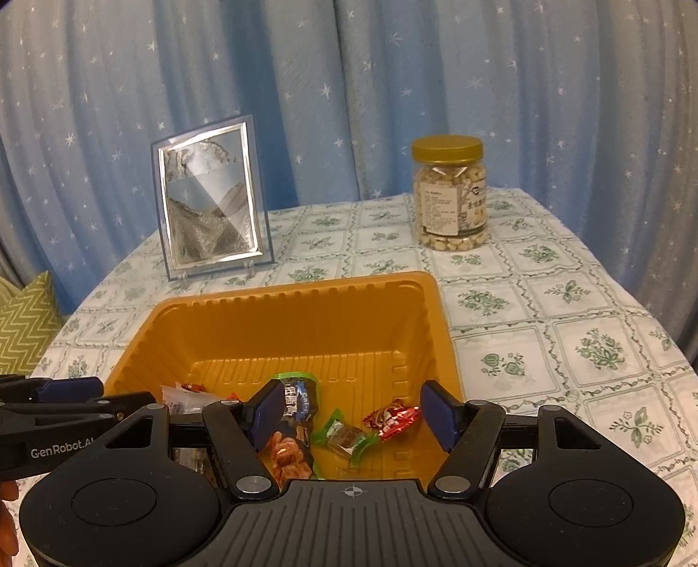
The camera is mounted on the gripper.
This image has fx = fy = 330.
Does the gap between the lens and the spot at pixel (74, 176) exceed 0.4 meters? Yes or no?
yes
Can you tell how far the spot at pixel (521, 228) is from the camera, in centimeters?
It's roughly 45.2 centimeters from the lens.
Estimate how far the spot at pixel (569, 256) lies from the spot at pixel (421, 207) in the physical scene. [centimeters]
They're about 20.8 centimeters apart.
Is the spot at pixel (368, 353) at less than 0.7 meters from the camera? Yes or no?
yes
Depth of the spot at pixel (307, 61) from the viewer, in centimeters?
It's 51.7 centimeters away.
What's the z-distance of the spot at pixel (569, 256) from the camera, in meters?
Maybe 0.373 meters.
